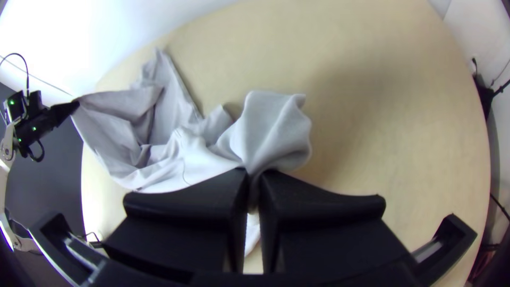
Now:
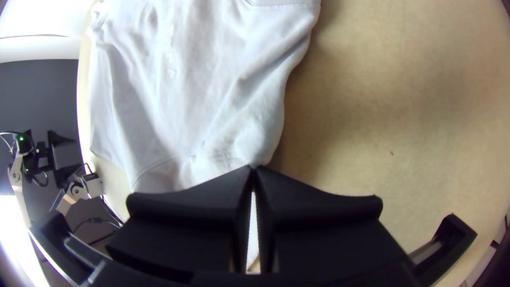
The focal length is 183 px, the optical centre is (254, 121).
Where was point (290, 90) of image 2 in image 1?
hidden
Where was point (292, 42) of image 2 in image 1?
hidden
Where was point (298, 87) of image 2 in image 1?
hidden
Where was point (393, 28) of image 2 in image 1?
[357, 167]
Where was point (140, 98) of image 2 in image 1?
hidden
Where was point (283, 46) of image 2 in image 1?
hidden
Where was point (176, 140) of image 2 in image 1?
hidden
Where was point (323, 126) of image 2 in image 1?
hidden
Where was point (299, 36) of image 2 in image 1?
hidden
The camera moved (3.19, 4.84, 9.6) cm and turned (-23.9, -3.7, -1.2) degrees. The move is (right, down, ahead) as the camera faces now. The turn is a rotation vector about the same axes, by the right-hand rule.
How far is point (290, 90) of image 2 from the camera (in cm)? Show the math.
In image 1: hidden, so can't triangulate
Depth ≈ 13.6 cm
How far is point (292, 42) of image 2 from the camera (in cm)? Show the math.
In image 1: hidden, so can't triangulate
Depth ≈ 11.8 cm
